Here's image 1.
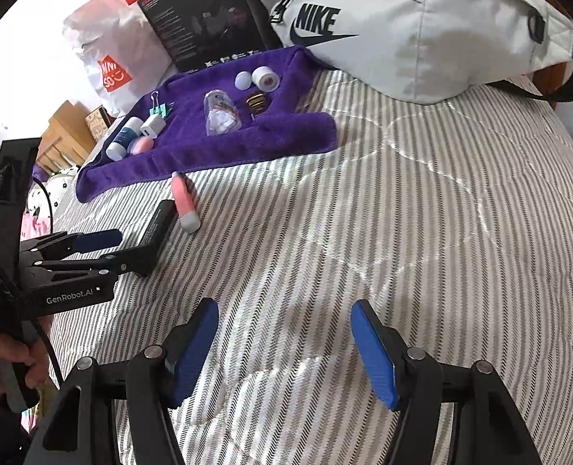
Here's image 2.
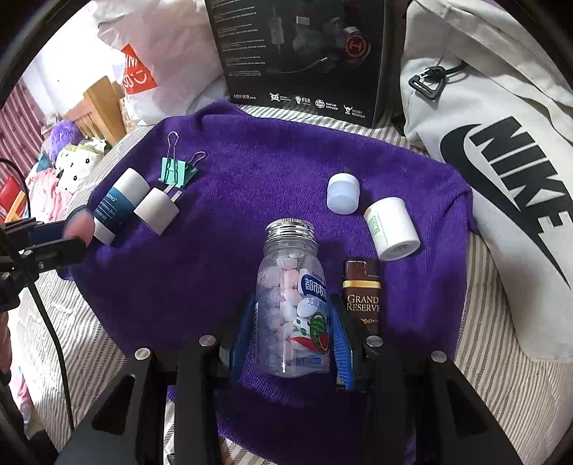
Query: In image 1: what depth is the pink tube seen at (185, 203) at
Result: About 213 millimetres
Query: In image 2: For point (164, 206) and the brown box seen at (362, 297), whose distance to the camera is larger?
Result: Point (164, 206)
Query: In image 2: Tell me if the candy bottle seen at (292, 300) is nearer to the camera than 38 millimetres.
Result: No
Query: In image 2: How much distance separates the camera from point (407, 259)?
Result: About 133 millimetres
